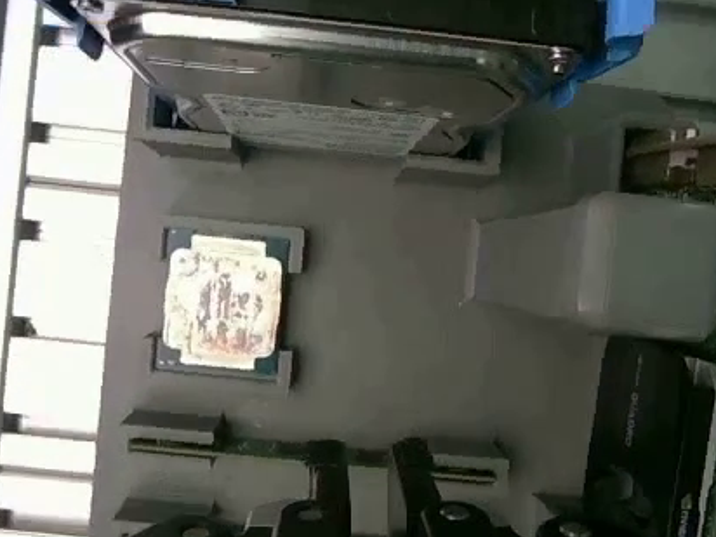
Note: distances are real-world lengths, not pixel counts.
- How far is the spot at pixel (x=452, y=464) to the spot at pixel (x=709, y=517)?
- 86 millimetres
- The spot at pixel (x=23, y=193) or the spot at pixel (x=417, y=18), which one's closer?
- The spot at pixel (x=417, y=18)
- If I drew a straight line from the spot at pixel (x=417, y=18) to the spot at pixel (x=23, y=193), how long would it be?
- 211 millimetres
